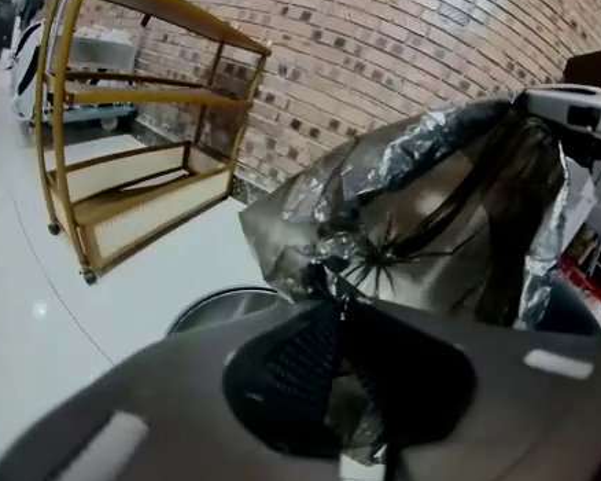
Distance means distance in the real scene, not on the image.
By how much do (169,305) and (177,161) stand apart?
68.3cm

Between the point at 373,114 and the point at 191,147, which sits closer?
the point at 373,114

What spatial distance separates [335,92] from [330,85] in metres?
0.034

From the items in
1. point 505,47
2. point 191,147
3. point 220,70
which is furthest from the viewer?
point 191,147

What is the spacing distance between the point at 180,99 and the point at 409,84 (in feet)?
2.418

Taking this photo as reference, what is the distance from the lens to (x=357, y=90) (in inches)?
23.92

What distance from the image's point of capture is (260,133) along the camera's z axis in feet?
2.671

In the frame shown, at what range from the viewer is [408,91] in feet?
1.805

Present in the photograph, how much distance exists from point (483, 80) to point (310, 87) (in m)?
0.672

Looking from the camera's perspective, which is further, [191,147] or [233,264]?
[191,147]

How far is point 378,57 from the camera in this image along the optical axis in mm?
520

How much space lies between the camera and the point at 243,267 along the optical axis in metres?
0.717

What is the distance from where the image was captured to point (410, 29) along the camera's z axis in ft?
1.392

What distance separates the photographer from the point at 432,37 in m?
0.413

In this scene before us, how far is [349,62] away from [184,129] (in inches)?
34.01

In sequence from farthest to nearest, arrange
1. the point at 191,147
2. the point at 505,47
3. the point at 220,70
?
the point at 191,147 > the point at 220,70 > the point at 505,47

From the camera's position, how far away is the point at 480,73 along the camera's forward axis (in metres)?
0.414

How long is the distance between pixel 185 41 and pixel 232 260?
1.061 metres

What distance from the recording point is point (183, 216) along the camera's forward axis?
0.718 meters

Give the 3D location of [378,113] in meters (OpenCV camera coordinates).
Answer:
(0.276, -0.461, 0.628)

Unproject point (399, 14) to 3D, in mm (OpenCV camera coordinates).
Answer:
(322, -784, 405)

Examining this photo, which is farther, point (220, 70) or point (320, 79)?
point (220, 70)

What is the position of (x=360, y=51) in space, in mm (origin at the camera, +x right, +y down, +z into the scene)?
(193, -670, 529)
